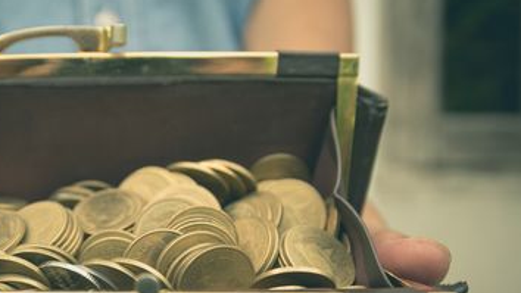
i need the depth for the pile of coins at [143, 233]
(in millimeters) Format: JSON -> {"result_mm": 345}
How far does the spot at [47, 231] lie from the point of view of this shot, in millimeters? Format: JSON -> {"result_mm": 351}
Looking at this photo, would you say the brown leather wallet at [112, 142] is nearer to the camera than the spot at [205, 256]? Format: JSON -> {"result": false}
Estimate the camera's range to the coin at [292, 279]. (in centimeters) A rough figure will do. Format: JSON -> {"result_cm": 32}
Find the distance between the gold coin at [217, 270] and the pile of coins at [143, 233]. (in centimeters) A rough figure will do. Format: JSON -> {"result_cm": 3}
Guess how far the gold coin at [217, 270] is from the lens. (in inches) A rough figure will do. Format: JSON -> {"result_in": 13}
